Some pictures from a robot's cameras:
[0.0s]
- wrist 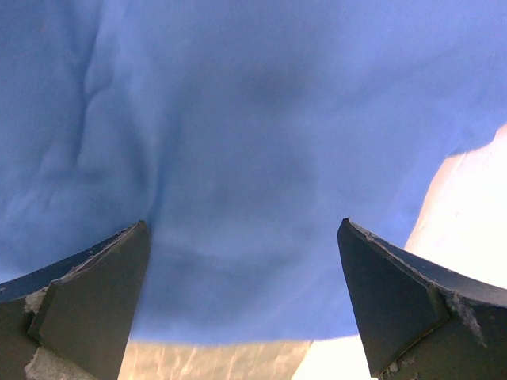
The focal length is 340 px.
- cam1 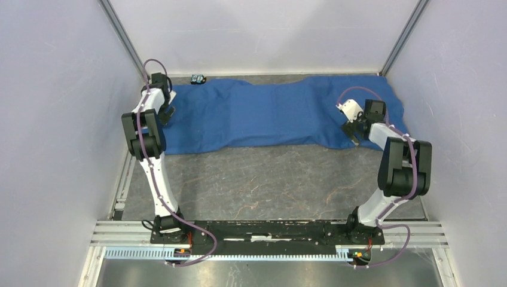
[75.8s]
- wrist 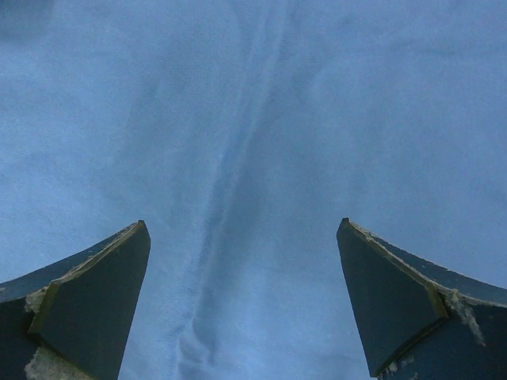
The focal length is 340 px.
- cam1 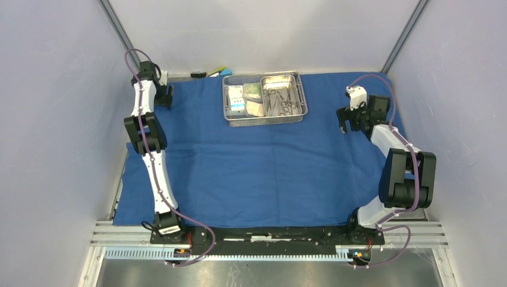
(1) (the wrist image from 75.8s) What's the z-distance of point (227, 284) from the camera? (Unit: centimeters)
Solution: 22 cm
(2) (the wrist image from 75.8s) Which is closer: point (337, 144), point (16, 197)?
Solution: Point (16, 197)
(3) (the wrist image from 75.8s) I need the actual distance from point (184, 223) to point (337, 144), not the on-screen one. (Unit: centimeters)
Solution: 12 cm
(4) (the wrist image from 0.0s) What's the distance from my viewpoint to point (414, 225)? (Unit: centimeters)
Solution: 29 cm
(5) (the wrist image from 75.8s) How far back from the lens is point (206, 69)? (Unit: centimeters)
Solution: 22 cm
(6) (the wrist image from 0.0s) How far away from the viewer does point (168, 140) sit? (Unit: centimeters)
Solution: 15 cm
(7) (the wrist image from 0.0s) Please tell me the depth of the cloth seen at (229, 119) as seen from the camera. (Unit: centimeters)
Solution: 16 cm
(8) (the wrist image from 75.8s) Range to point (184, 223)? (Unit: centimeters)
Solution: 22 cm
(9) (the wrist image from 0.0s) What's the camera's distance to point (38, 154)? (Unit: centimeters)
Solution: 13 cm
